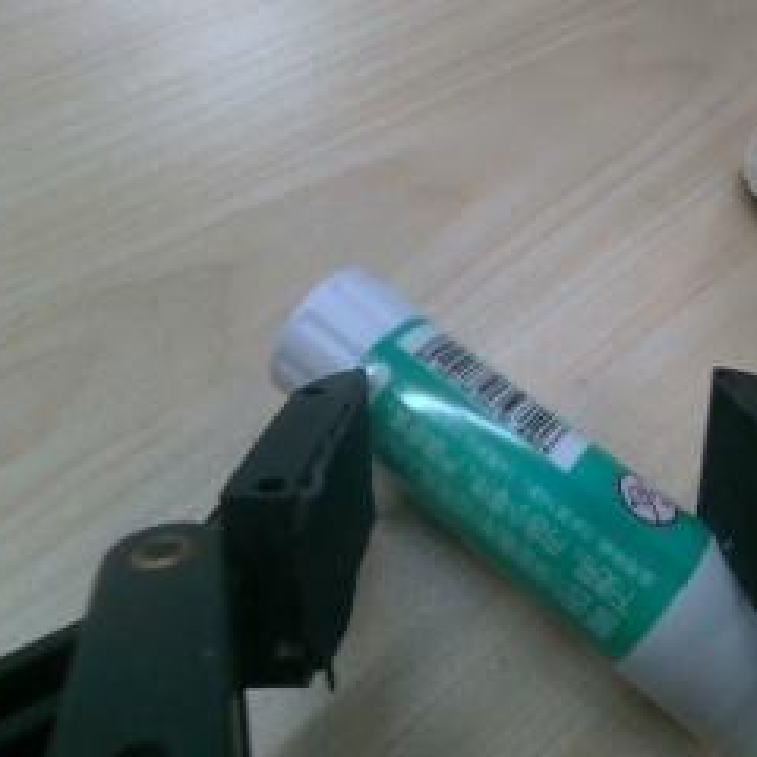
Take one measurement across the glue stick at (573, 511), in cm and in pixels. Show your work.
Real size ≈ 2.4 cm
Edge pixels: (517, 579), (617, 461)
Size in pixels = √((617 - 517)² + (579 - 461)²) = 155 px
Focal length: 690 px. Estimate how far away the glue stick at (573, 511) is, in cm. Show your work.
Depth = focal length · real size / size in pixels = 690 · 2.4 / 155 = 10.7 cm
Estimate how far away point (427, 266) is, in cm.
14.9
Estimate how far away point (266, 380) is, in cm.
13.5
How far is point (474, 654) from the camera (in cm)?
11.7
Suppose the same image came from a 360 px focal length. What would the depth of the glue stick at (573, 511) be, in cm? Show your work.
Depth = focal length · real size / size in pixels = 360 · 2.4 / 155 = 5.6 cm
